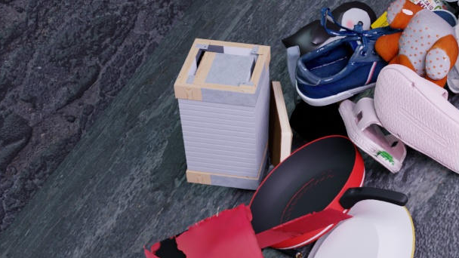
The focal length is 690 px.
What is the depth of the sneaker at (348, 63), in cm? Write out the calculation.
Edge pixels: (297, 93), (400, 30)
Physical size across the view ≈ 19.8 cm
Apparent size = √((400 − 297)² + (93 − 30)²) = 121 px
Depth = focal length × physical size / apparent size = 690 × 19.8 / 121 = 112.9 cm
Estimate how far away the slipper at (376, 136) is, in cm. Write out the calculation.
Edge pixels: (347, 99), (397, 172)
Physical size across the view ≈ 13.9 cm
Apparent size = √((397 − 347)² + (172 − 99)²) = 88 px
Depth = focal length × physical size / apparent size = 690 × 13.9 / 88 = 109.0 cm
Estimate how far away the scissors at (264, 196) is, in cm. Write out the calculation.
Edge pixels: (275, 166), (256, 234)
Physical size across the view ≈ 12.3 cm
Apparent size = √((275 − 256)² + (234 − 166)²) = 71 px
Depth = focal length × physical size / apparent size = 690 × 12.3 / 71 = 119.5 cm
